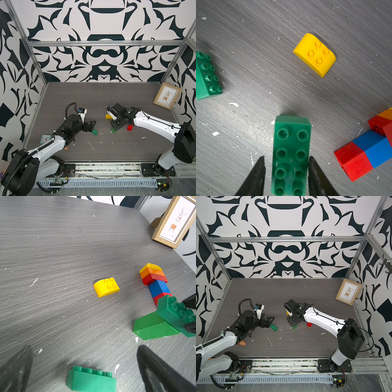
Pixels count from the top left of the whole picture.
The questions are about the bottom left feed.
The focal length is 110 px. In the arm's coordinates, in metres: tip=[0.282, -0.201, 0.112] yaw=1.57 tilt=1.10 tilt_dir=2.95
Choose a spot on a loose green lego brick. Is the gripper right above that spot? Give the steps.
Loose green lego brick: at (91, 381)
Where the gripper would land: (62, 359)
Offset right in the image ≈ 0.035 m
Offset up in the image ≈ -0.024 m
Image right, in the arm's axes = (cos(yaw), sin(yaw)) = (cos(1.57), sin(1.57)) = (0.001, 1.000)
Image up, in the arm's axes = (-sin(yaw), cos(yaw)) = (-1.000, 0.001)
Move = offset right · image right + offset up · image up = 0.035 · (0.001, 1.000) + (-0.024) · (-1.000, 0.001) = (0.024, 0.035) m
Target = tip + move = (0.282, -0.201) + (0.024, 0.035) = (0.306, -0.166) m
Distance to move = √(0.024² + 0.035²) = 0.042 m
Lined up (within 0.02 m)? 0.042 ≥ 0.02, so no
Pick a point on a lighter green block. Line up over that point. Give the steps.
Lighter green block: at (152, 327)
Where the gripper would land: (62, 359)
Offset right in the image ≈ 0.148 m
Offset up in the image ≈ 0.046 m
Image right, in the arm's axes = (cos(yaw), sin(yaw)) = (cos(1.57), sin(1.57)) = (0.001, 1.000)
Image up, in the arm's axes = (-sin(yaw), cos(yaw)) = (-1.000, 0.001)
Move = offset right · image right + offset up · image up = 0.148 · (0.001, 1.000) + 0.046 · (-1.000, 0.001) = (-0.046, 0.148) m
Target = tip + move = (0.282, -0.201) + (-0.046, 0.148) = (0.236, -0.053) m
Distance to move = √((-0.046)² + 0.148²) = 0.155 m
Lined up before moving (within 0.02 m)? 0.155 ≥ 0.02, so no
